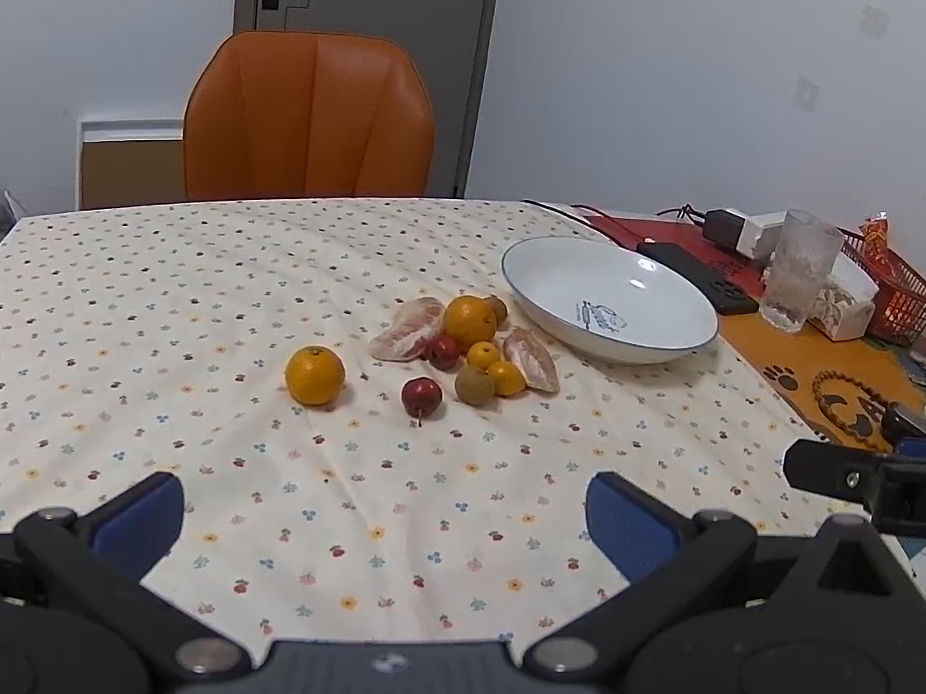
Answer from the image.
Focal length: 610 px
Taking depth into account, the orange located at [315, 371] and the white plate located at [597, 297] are 13 in apart.
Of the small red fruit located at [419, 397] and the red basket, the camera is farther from the red basket.
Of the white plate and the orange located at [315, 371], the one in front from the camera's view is the orange.
